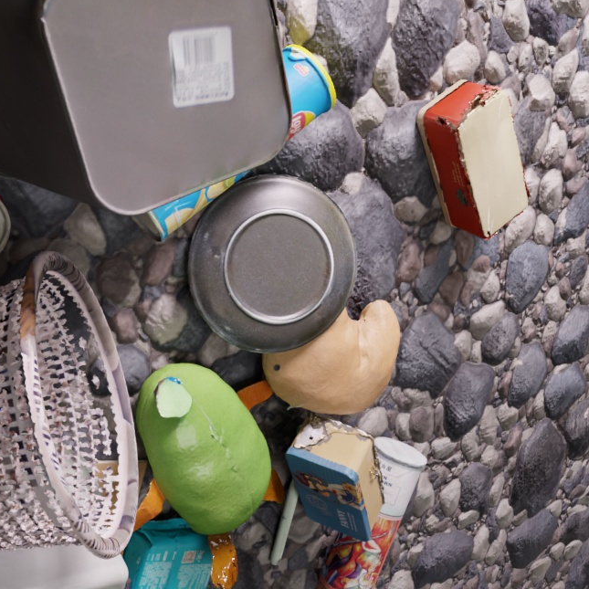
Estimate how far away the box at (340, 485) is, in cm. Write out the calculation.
Edges: (334, 419), (334, 530)
Actual span parallel to the image plane ≈ 12.7 cm
Span in pixels = 530 - 419 = 111 px
Focal length ≈ 840 px
Distance from the camera = focal length * actual span / span in pixels = 840 * 12.7 / 111 = 96.1 cm
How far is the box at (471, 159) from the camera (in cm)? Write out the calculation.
Edges: (455, 84), (498, 231)
Actual span parallel to the image plane ≈ 17.4 cm
Span in pixels = sqrt((498 - 455)^2 + (231 - 84)^2) = 153 px
Distance from the camera = focal length * actual span / span in pixels = 840 * 17.4 / 153 = 95.5 cm
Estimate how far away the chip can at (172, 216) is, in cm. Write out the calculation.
Edges: (318, 60), (157, 241)
Actual span parallel to the image plane ≈ 21.7 cm
Span in pixels = sqrt((318 - 157)^2 + (241 - 60)^2) = 242 px
Distance from the camera = focal length * actual span / span in pixels = 840 * 21.7 / 242 = 75.3 cm
